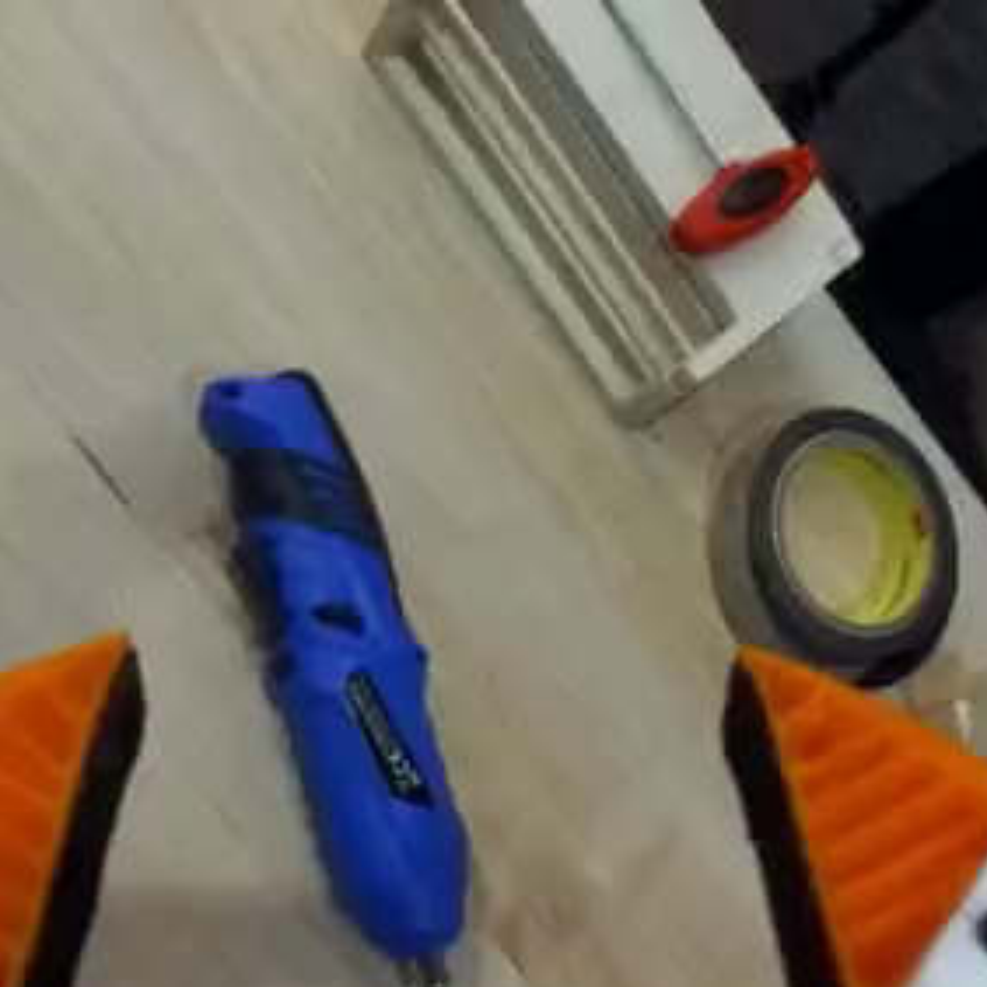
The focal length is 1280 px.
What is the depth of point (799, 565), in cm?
53.4
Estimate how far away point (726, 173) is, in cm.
48.1
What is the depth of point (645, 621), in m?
0.510
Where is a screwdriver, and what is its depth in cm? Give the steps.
Location: (334, 684)
Opposite edges: (279, 709), (430, 663)
Apparent size = √((430 - 279)² + (709 - 663)²) = 158 px
Real size ≈ 5.3 cm
Distance from the camera = focal length × real size / apparent size = 1280 × 5.3 / 158 = 42.9 cm
